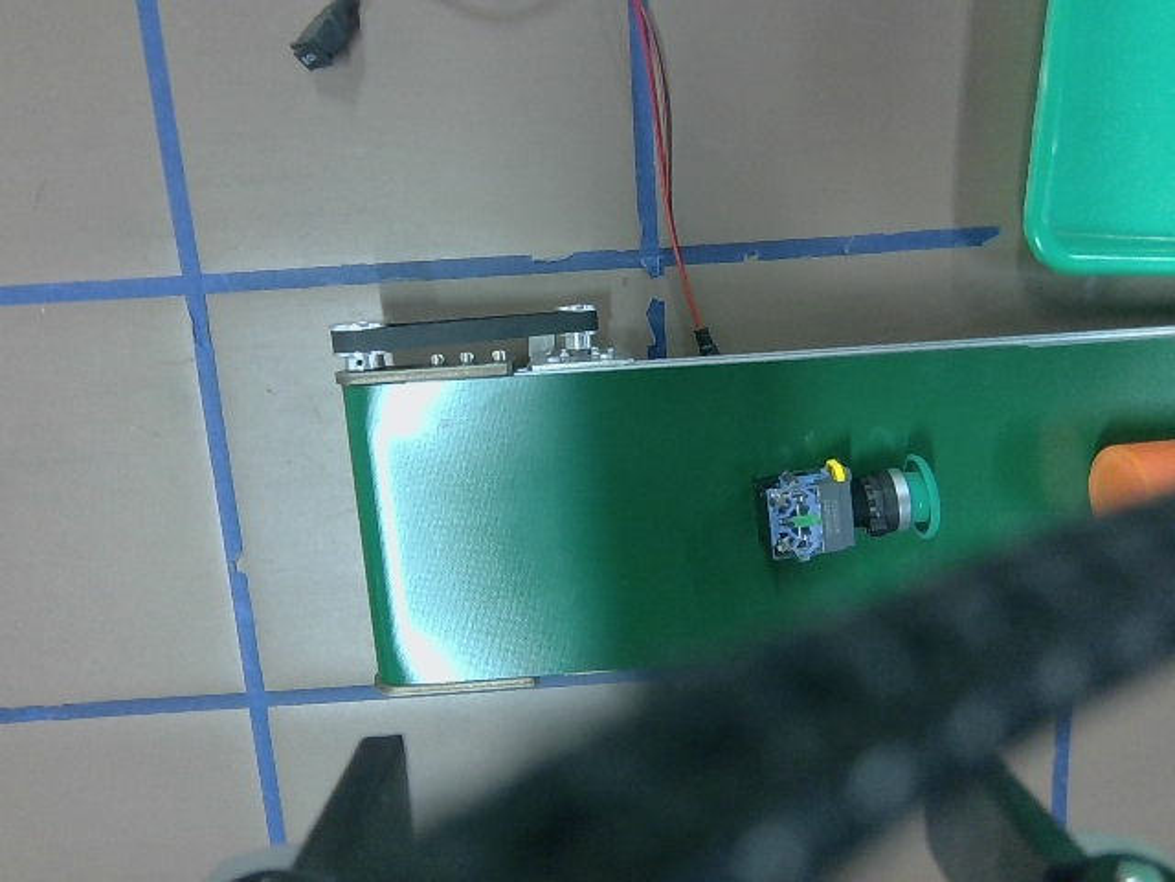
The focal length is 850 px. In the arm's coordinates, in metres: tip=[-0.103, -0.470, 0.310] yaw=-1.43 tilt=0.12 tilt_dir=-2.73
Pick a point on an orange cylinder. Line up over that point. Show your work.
Orange cylinder: pixel (1131, 473)
Spot straight below the gripper: (602, 456)
Gap right in the image ~ 0.248 m
Gap up in the image ~ -0.011 m
Image right, in the arm's axes = (cos(yaw), sin(yaw)) = (cos(-1.43), sin(-1.43)) = (0.140, -0.990)
Image up, in the arm's axes = (-sin(yaw), cos(yaw)) = (0.990, 0.140)
Move = gap right * image right + gap up * image up = 0.248 * (0.140, -0.990) + (-0.011) * (0.990, 0.140) = (0.024, -0.247) m
Goal = tip + move = (-0.103, -0.470) + (0.024, -0.247) = (-0.079, -0.717) m
Length of the move = sqrt(0.024**2 + (-0.247)**2) = 0.248 m
Lined up before the move (within 0.02 m)? 0.248 >= 0.02, so no
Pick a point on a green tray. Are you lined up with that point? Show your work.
Green tray: pixel (1098, 206)
Spot straight below the gripper: (602, 456)
Gap right in the image ~ 0.269 m
Gap up in the image ~ 0.113 m
Image right, in the arm's axes = (cos(yaw), sin(yaw)) = (cos(-1.43), sin(-1.43)) = (0.140, -0.990)
Image up, in the arm's axes = (-sin(yaw), cos(yaw)) = (0.990, 0.140)
Move = gap right * image right + gap up * image up = 0.269 * (0.140, -0.990) + 0.113 * (0.990, 0.140) = (0.150, -0.250) m
Goal = tip + move = (-0.103, -0.470) + (0.150, -0.250) = (0.047, -0.720) m
Length of the move = sqrt(0.150**2 + (-0.250)**2) = 0.292 m
Lined up (within 0.02 m)? 0.292 >= 0.02, so no
